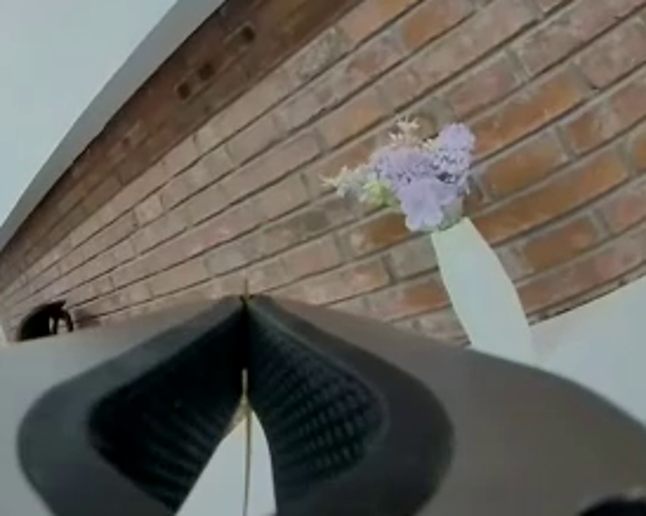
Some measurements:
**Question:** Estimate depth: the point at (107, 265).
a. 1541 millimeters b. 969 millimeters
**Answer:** b. 969 millimeters

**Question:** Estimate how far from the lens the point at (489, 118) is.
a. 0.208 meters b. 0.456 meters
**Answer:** b. 0.456 meters

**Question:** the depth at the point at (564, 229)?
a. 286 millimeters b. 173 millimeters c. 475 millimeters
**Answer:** c. 475 millimeters

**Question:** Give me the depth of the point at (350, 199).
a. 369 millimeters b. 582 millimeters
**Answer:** b. 582 millimeters

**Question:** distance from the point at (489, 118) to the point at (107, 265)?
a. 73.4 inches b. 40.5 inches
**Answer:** b. 40.5 inches

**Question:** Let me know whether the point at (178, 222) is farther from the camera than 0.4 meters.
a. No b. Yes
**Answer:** b. Yes

